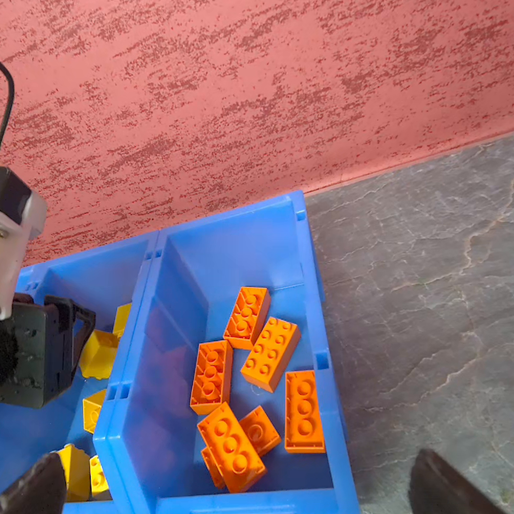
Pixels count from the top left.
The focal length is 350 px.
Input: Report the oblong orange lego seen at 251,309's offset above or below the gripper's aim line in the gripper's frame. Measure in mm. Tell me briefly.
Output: The gripper should go 118mm down.
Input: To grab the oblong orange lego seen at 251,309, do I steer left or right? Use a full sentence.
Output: For alignment with the oblong orange lego seen at 251,309, the direction of travel is right.
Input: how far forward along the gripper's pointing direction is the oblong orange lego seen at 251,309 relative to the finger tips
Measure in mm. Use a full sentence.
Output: The fingertips would draw level with the oblong orange lego seen at 251,309 after a forward move of 264mm.
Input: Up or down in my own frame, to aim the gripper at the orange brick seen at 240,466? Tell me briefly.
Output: It's down in the gripper's frame.
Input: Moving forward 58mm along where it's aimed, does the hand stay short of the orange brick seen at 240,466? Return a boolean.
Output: True
